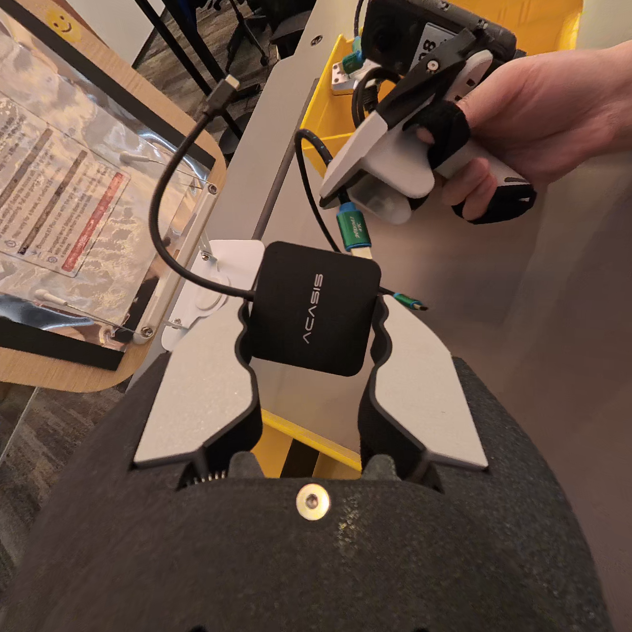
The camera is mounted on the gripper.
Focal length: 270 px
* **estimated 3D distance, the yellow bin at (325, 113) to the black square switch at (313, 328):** 40.5 cm.
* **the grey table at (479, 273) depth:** 30.3 cm.
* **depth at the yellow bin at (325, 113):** 39.5 cm.
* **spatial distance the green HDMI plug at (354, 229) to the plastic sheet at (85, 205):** 27.9 cm.
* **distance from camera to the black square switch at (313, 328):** 13.3 cm.
